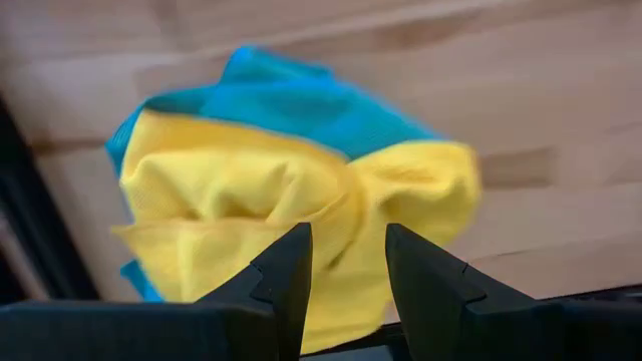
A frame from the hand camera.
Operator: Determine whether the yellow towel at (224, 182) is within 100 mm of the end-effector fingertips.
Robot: yes
